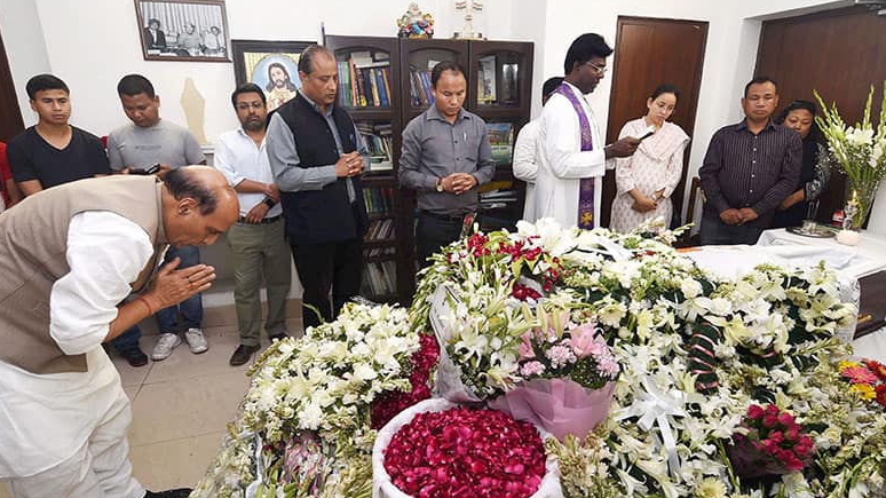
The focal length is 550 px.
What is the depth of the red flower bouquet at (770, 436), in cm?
133.5
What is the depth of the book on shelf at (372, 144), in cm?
378.5
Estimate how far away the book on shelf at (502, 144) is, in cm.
395.9
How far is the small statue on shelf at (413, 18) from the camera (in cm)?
351.8
